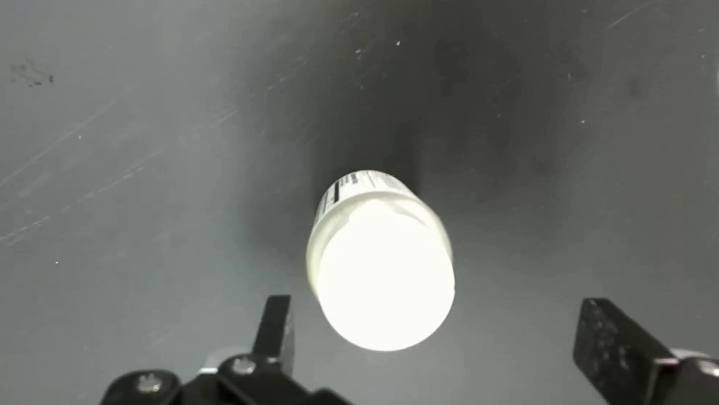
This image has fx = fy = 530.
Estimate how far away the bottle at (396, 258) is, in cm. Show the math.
Actual size ≈ 4.7 cm
Edges: (306, 268), (452, 253)
Apparent size = √((452 − 306)² + (268 − 253)²) = 147 px
Distance from the camera = focal length × actual size / apparent size = 530 × 4.7 / 147 = 16.9 cm
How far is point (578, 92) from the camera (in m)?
0.246
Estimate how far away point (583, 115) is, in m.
0.249
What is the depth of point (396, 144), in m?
0.251
